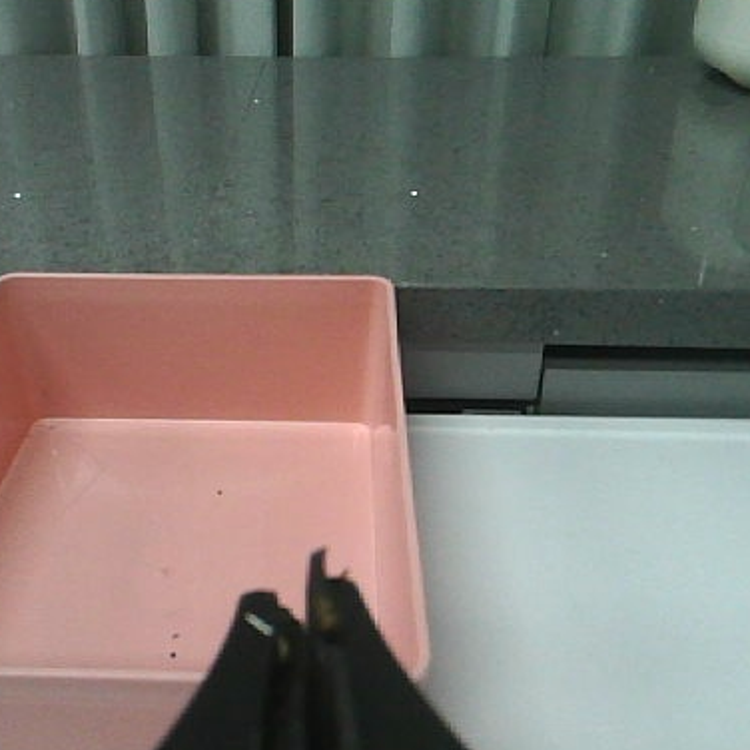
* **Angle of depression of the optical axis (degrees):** 30°
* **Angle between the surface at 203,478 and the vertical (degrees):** 89°
